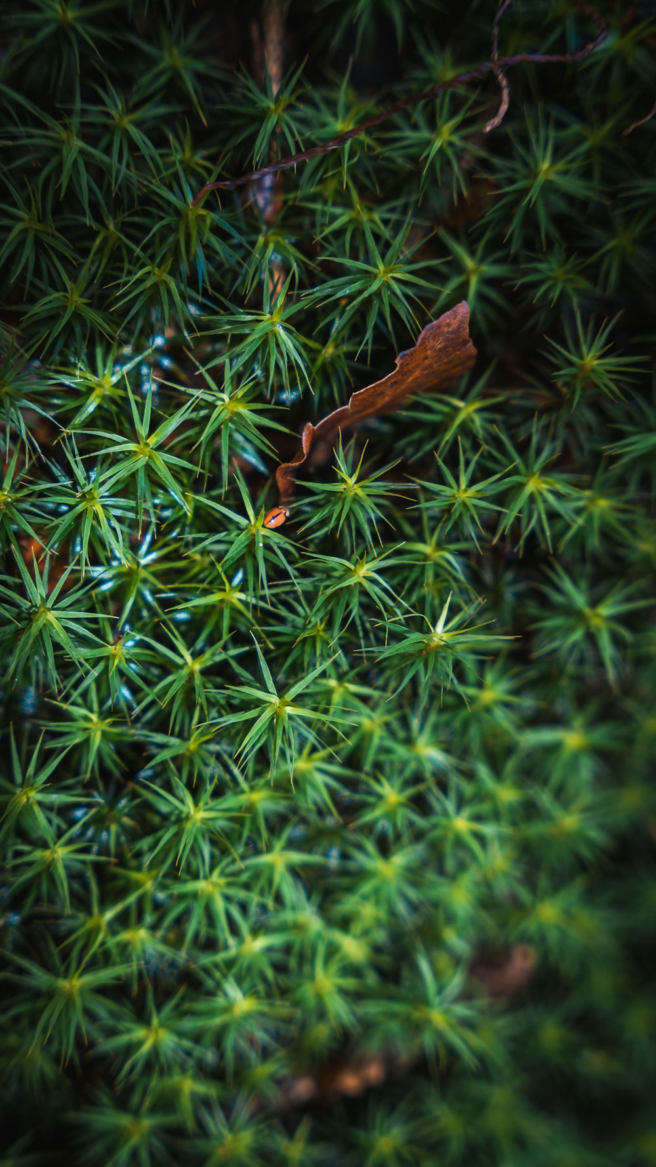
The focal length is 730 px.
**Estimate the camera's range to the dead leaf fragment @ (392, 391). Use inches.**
The dead leaf fragment @ (392, 391) sits about 3.8 inches away.

